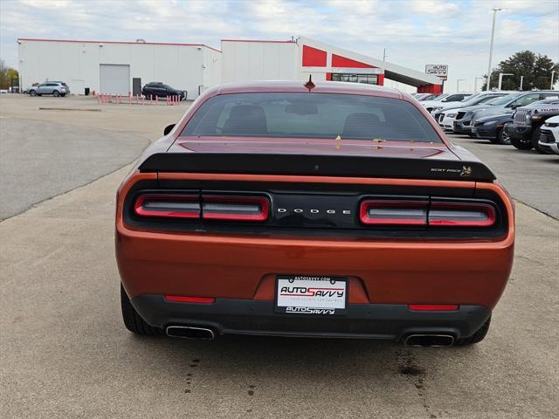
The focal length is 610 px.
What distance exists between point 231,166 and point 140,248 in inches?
22.5

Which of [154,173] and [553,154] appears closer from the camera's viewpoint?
[154,173]

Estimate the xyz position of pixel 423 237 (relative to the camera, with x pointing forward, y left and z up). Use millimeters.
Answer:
(2803, -661, -131)

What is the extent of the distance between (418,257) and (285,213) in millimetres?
639

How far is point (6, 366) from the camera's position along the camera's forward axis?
3324 millimetres

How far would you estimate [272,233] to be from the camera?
9.21 feet

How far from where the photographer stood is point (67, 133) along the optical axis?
58.8 feet

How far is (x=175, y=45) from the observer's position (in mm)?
67938

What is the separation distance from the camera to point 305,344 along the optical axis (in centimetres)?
372

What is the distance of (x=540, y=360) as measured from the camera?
3537 millimetres

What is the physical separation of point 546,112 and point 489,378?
43.4 feet

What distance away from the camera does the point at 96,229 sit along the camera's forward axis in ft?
21.4

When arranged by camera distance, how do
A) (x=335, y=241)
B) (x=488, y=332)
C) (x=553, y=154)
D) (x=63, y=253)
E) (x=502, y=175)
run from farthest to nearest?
(x=553, y=154) → (x=502, y=175) → (x=63, y=253) → (x=488, y=332) → (x=335, y=241)

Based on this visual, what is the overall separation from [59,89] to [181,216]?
62.1 m

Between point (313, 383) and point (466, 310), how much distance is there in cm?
89

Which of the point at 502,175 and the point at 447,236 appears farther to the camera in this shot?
the point at 502,175

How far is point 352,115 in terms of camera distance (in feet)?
12.7

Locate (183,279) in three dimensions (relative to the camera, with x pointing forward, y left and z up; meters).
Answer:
(2.84, 0.45, -0.33)

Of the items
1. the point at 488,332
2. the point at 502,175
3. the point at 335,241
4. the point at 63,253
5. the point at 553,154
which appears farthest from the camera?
the point at 553,154

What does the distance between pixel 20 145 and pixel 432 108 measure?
19225 millimetres

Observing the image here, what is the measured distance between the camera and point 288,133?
371cm

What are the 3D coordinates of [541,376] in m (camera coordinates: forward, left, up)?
(3.34, -1.44, -0.92)
